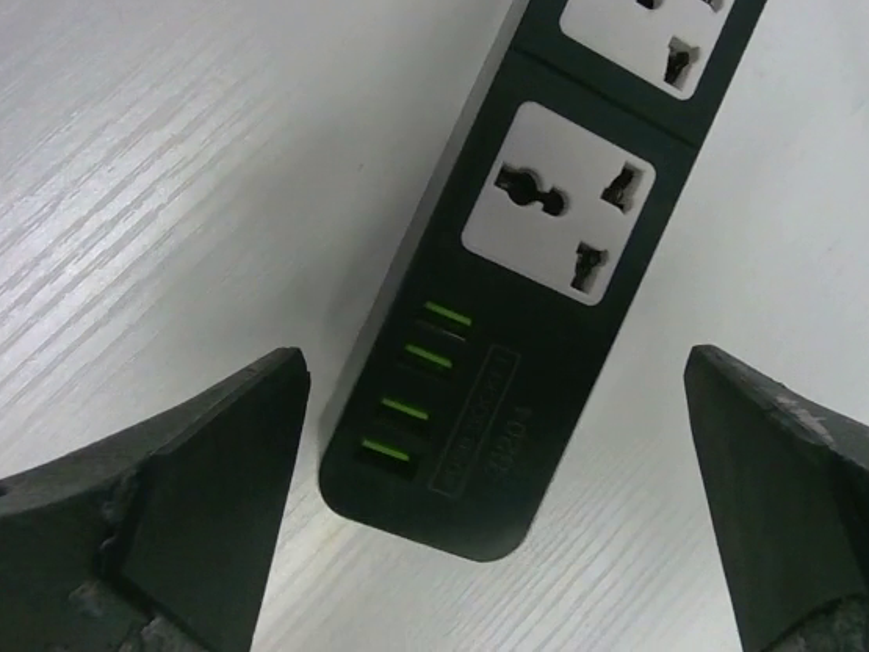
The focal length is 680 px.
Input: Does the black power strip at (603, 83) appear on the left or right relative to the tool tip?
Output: right
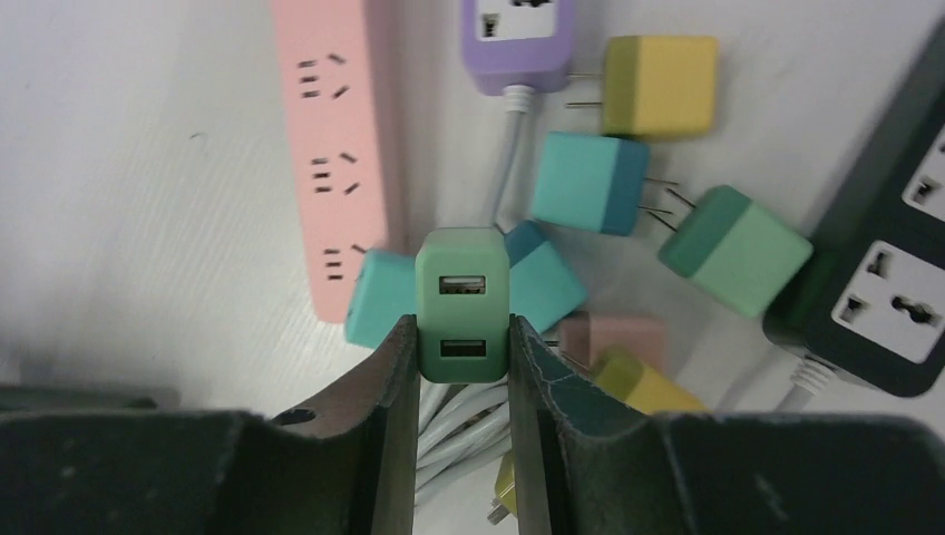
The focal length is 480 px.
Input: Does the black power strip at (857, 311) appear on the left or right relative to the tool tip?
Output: right
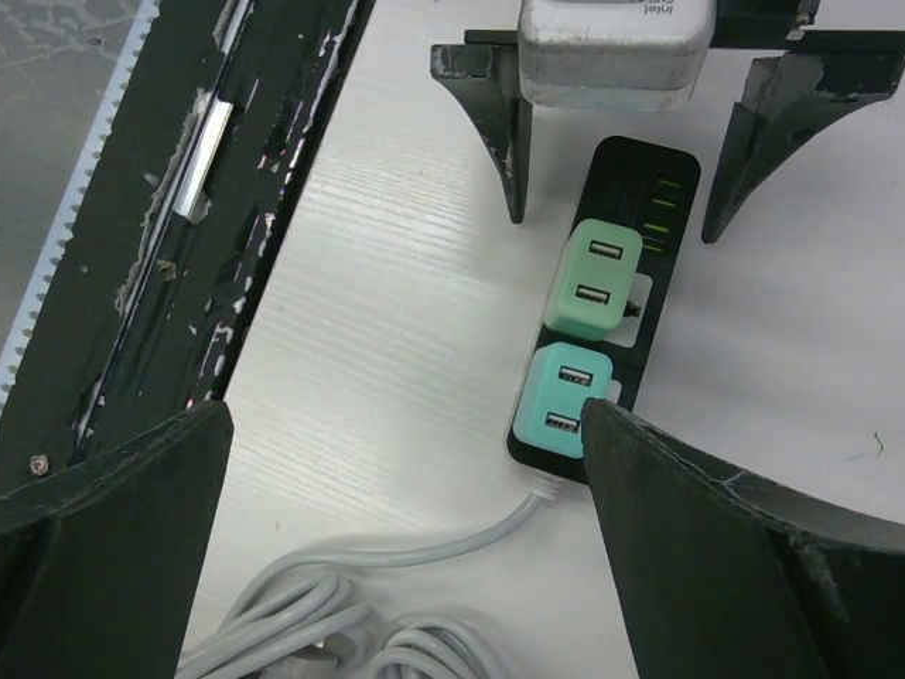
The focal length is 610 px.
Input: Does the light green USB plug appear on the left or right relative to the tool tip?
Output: right
